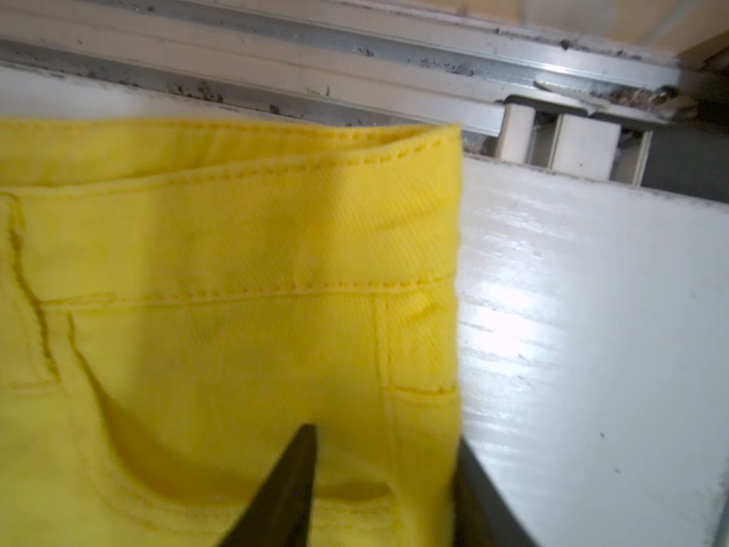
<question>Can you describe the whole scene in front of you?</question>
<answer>A yellow garment with stitched seams and a curved pocket lies on a shiny white surface. Along the top runs a metal track with dirt and debris in it, and two dark gripper fingers reach in from the bottom.</answer>
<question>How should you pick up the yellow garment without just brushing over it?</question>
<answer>Pinch a fold of the fabric firmly between the fingers, then lift it slowly so it doesn't slip out.</answer>
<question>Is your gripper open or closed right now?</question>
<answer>It is open, with a gap between its two dark fingers.</answer>
<question>How far apart are the waistband at pixel 213,190 and the spot at 176,255 in real space, point to point?</question>
<answer>Straight line: 0.022 metres.</answer>
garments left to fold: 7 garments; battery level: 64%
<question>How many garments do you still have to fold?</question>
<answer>7 garments</answer>
